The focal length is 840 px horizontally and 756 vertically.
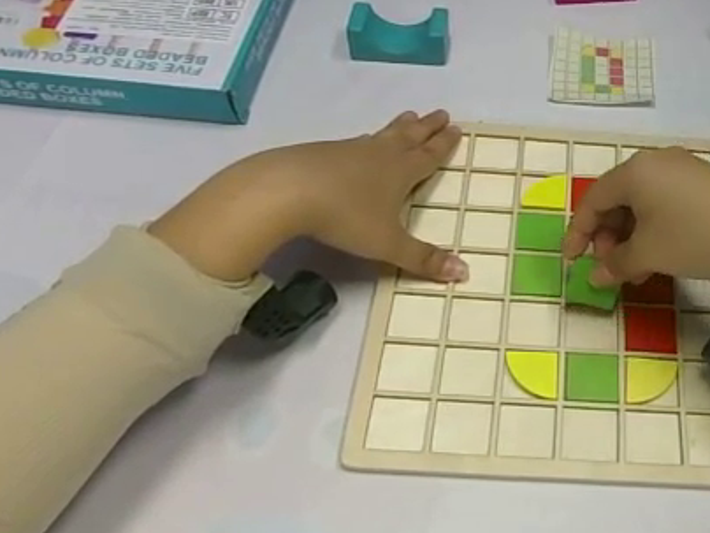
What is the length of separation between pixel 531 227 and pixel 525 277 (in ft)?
0.111

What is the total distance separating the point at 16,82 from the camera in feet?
1.712

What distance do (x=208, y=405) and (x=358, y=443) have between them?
72mm

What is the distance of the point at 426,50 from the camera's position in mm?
525

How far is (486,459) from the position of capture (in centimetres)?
39.9

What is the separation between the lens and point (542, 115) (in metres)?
0.502

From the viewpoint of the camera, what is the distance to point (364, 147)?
419mm

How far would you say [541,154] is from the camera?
48.4cm

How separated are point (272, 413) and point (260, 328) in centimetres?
4.7

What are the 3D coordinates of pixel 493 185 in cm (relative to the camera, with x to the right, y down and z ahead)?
(7.6, -4.9, 47.6)

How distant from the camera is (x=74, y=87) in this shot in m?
0.518

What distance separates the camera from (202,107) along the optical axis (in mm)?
507

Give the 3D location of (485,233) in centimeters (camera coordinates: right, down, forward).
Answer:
(6.8, -1.8, 45.7)

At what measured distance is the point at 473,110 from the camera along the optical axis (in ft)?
1.667

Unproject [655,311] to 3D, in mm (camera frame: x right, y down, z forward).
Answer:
(151, 28, 418)

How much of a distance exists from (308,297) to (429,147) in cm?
11.8

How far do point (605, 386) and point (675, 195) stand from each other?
4.64 inches
